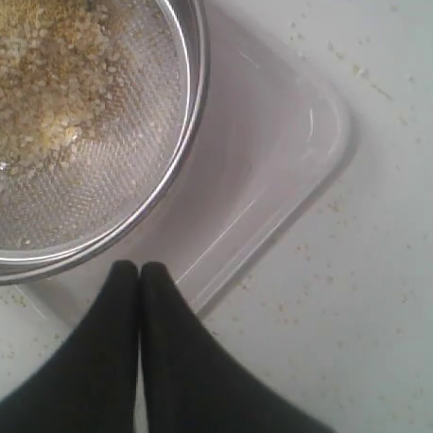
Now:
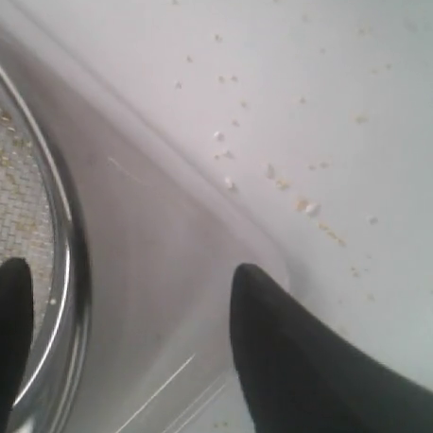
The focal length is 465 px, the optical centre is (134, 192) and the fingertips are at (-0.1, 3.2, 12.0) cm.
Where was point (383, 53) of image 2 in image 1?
out of view
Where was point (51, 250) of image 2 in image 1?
[175, 101]
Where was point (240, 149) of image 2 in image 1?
[308, 32]
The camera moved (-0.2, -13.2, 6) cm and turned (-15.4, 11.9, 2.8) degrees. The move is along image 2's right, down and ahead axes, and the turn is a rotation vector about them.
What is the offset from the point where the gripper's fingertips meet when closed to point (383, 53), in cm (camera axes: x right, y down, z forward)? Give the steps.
Match in image 1: out of view, so can't triangulate
Estimated depth ≈ 15.8 cm
Right of the camera ≈ 8.3 cm
Down from the camera ≈ -4.7 cm
From the fingertips = (right, down, depth) − fingertips = (8.3, -4.7, 15.8) − (-0.1, 3.2, 12.0) = (8.4, -7.9, 3.8) cm
Between the fingers? no
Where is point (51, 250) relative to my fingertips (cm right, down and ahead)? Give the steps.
Match in image 1: (175, 101)
Lens distortion: small
Without the rotation = (175, 101) rotated by (15.4, -11.9, -2.8) degrees = (68, -40)
Shift in y = -40 − 250 = -290 px
Pixels from centre = -40 − 192 = -232 px
Depth = (focal length × move down − pixels from centre × move ahead) / shift = (465 × (-13.2) − (-232) × 6) / (-290) = (-6138 − (-1392)) / (-290) = -4746 / (-290) = 16.4 cm
Right of the camera = (x − centre x) × depth / focal length = (51 − 134) × 16.4 / 465 = -2.9 cm
Down from the camera = (y − centre y) × depth / focal length = (250 − 192) × 16.4 / 465 = 2.0 cm
From the fingertips = (right, down, depth) − fingertips = (-2.9, 2.0, 16.4) − (-0.1, 3.2, 12.0) = (-2.8, -1.2, 4.4) cm
Between the fingers? no
